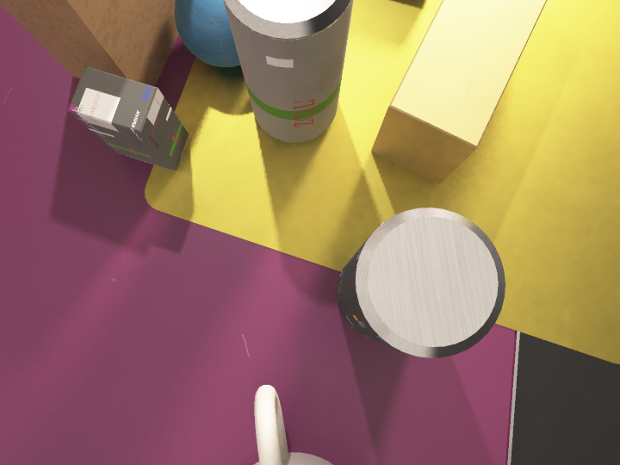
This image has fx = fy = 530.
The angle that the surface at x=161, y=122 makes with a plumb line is 0°.
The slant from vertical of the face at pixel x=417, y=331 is 90°.
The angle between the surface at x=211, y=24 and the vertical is 52°.
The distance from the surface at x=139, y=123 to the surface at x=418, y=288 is 15.7 cm.
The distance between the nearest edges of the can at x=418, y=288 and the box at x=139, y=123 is 11.8 cm.
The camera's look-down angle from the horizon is 82°.
